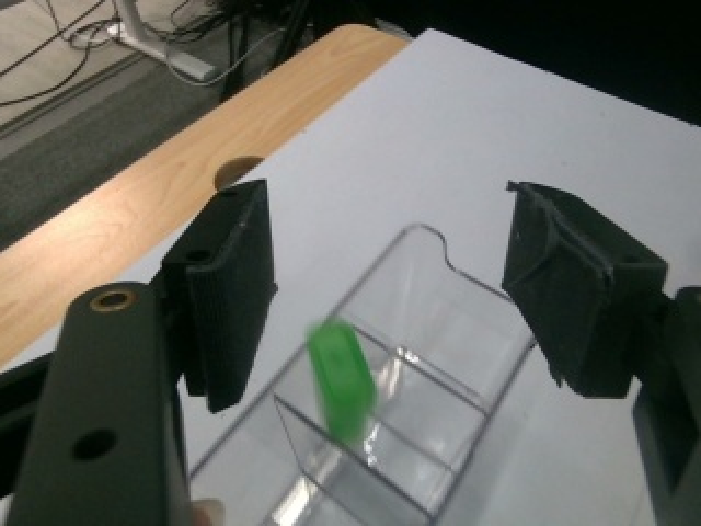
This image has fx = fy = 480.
Need depth of the spot at pixel (568, 472) from the camera.
22.4cm
In this picture, how far from the camera is the spot at pixel (255, 132)?
40.7cm
In terms of distance from the camera, does the spot at pixel (97, 79) exceed the spot at pixel (305, 69)? Reply YES or NO.
YES
Check whether the spot at pixel (305, 314) lies at a greater depth than the spot at pixel (496, 123). Reply YES or NO.
NO
Guess how far the spot at pixel (215, 316) is from the lens.
8.2cm
Give the 3D distance separating the spot at pixel (215, 316) and the spot at pixel (255, 132).
35.2cm
